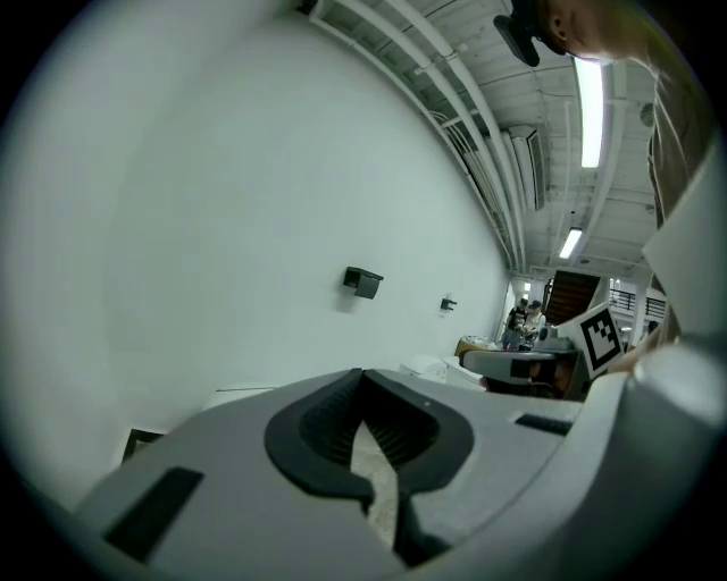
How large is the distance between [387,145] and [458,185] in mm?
1046

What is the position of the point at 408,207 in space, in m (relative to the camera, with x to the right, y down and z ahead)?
(0.307, -0.545, 1.074)

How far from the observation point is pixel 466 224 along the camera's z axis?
1.688 m

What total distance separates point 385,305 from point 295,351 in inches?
23.32

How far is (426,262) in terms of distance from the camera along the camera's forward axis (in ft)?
4.225

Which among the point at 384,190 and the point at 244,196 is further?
the point at 384,190

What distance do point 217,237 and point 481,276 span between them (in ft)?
9.372

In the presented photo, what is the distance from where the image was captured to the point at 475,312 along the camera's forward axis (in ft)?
7.559

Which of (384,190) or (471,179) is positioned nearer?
(384,190)

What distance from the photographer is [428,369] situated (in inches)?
38.80

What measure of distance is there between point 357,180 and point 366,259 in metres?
0.424

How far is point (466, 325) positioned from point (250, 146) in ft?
8.857

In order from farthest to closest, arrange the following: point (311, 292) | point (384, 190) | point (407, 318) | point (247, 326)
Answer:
point (407, 318) → point (384, 190) → point (311, 292) → point (247, 326)

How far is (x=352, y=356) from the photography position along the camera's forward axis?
0.978m

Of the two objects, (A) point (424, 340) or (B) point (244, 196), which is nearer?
(B) point (244, 196)

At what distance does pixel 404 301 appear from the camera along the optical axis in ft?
3.895

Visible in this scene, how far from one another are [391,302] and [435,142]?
1.471m

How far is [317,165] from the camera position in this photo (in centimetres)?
67.6

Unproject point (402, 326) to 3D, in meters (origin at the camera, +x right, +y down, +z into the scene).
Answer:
(0.293, 0.283, 1.222)

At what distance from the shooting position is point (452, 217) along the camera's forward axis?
1.465 meters

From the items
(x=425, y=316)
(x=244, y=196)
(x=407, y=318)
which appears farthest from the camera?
(x=425, y=316)

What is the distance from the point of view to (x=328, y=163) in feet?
2.321

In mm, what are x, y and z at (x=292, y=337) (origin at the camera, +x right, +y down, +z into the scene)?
(-325, 232, 745)
